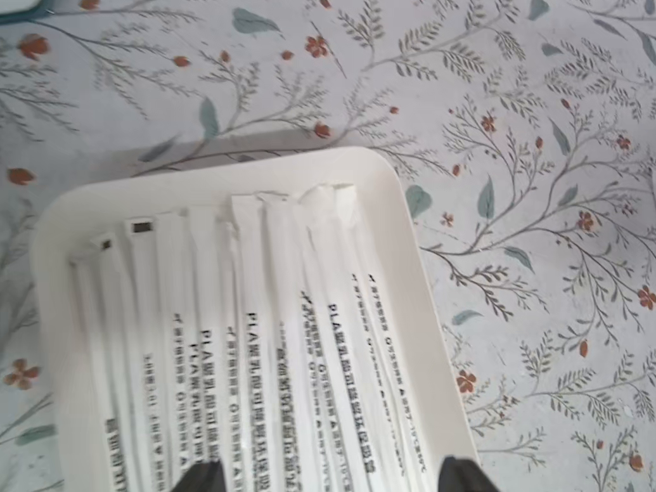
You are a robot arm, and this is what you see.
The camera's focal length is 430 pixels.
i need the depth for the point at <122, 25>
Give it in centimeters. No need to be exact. 27 centimeters
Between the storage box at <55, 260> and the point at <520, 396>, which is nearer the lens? the storage box at <55, 260>
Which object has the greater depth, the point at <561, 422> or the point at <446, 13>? the point at <446, 13>
